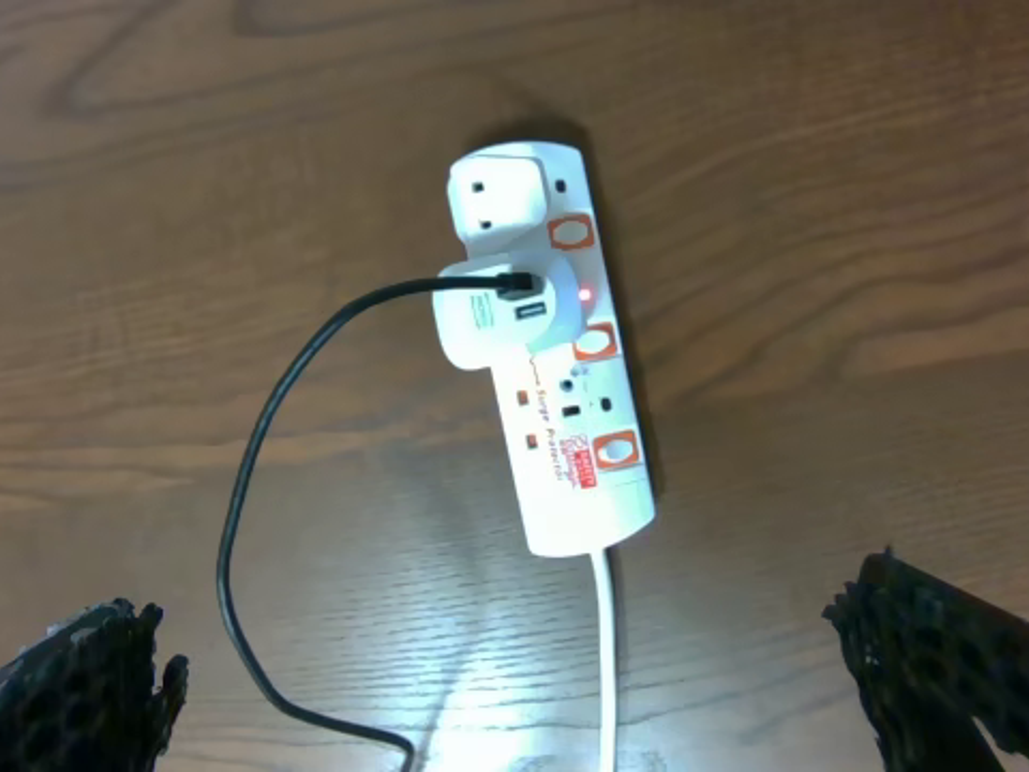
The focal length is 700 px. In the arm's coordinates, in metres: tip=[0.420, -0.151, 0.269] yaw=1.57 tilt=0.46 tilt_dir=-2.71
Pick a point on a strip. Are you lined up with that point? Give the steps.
Strip: at (569, 419)
Going straight down, the gripper lands at: (580, 448)
Gap right in the image ≈ -0.005 m
Gap up in the image ≈ 0.014 m
Image right, in the arm's axes = (cos(yaw), sin(yaw)) = (cos(1.57), sin(1.57)) = (0.001, 1.000)
Image up, in the arm's axes = (-sin(yaw), cos(yaw)) = (-1.000, 0.001)
Move = gap right * image right + gap up * image up = -0.005 * (0.001, 1.000) + 0.014 * (-1.000, 0.001) = (-0.014, -0.005) m
Target = tip + move = (0.420, -0.151) + (-0.014, -0.005) = (0.406, -0.156) m
Length of the move = sqrt((-0.014)^2 + (-0.005)^2) = 0.015 m
Lined up (within 0.02 m)? 0.015 < 0.02, so yes
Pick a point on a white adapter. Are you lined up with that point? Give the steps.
White adapter: at (489, 318)
Going straight down, the gripper lands at: (580, 448)
Gap right in the image ≈ -0.040 m
Gap up in the image ≈ 0.063 m
Image right, in the arm's axes = (cos(yaw), sin(yaw)) = (cos(1.57), sin(1.57)) = (0.001, 1.000)
Image up, in the arm's axes = (-sin(yaw), cos(yaw)) = (-1.000, 0.001)
Move = gap right * image right + gap up * image up = -0.040 * (0.001, 1.000) + 0.063 * (-1.000, 0.001) = (-0.063, -0.040) m
Target = tip + move = (0.420, -0.151) + (-0.063, -0.040) = (0.357, -0.191) m
Length of the move = sqrt((-0.063)^2 + (-0.040)^2) = 0.075 m
Lined up (within 0.02 m)? 0.075 >= 0.02, so no
